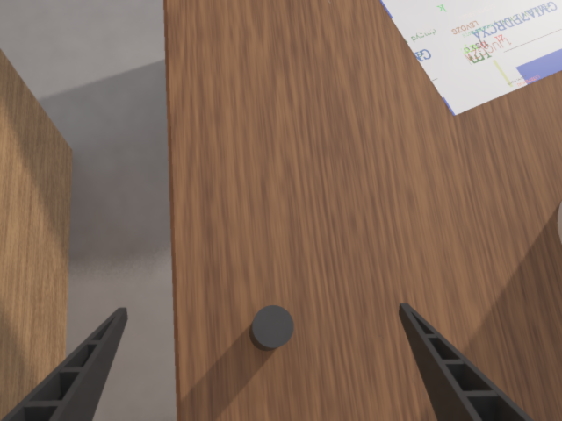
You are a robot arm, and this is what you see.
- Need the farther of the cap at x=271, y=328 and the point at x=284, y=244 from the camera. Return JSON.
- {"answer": "point at x=284, y=244"}
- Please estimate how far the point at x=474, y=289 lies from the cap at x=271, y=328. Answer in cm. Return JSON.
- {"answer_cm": 10.4}
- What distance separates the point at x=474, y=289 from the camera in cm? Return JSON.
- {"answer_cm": 22.5}
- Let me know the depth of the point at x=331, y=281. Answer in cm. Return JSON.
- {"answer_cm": 21.9}
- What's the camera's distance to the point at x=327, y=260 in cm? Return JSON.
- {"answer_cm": 22.2}
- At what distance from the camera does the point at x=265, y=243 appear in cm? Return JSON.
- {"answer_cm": 22.2}
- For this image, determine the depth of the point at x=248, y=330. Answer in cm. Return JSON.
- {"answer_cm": 20.9}
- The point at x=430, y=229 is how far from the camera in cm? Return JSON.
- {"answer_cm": 23.2}
